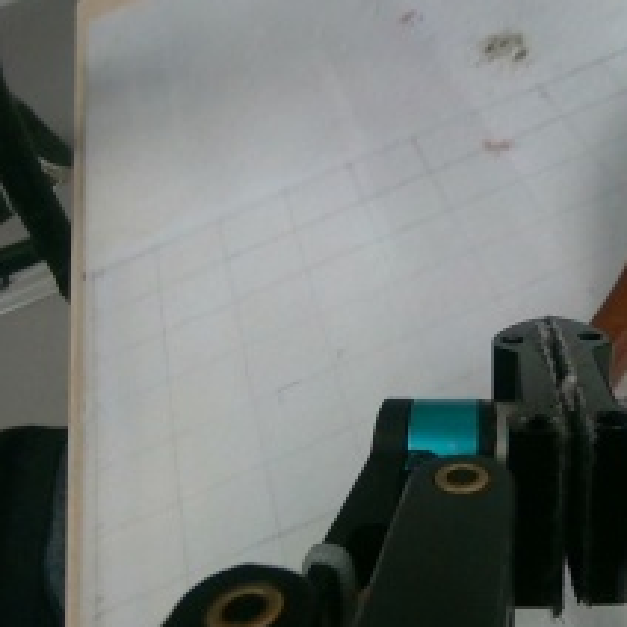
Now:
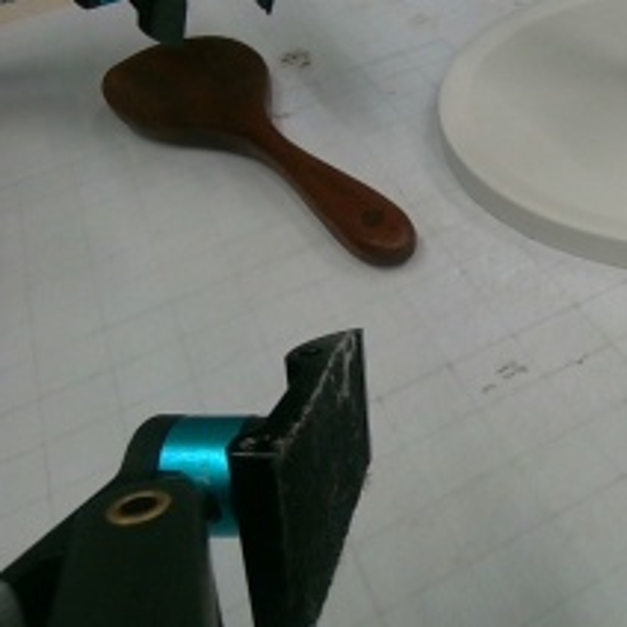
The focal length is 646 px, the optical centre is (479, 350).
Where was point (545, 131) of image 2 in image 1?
out of view
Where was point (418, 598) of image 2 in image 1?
out of view
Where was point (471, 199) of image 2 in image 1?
out of view
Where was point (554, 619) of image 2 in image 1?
out of view
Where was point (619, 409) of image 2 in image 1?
out of view
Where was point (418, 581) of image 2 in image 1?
out of view
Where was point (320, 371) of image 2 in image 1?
on the gripper
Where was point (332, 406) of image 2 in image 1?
on the gripper
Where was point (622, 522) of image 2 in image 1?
out of view
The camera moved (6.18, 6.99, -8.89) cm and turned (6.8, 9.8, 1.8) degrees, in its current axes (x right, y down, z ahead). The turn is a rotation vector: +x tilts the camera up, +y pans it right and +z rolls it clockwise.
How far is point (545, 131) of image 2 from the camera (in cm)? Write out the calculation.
Same point in image 1: out of view, so can't triangulate
Estimated depth ~ 25.9 cm
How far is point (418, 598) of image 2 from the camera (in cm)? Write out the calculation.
Same point in image 1: out of view, so can't triangulate
Estimated depth ~ 15.7 cm
